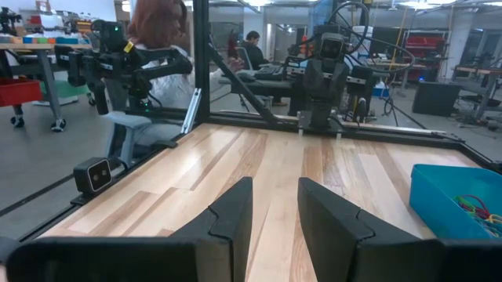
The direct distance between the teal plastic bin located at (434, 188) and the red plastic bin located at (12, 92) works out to 3.88 m.
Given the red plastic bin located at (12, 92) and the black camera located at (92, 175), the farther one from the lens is the red plastic bin.
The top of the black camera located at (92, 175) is 0.06 m above the tabletop.
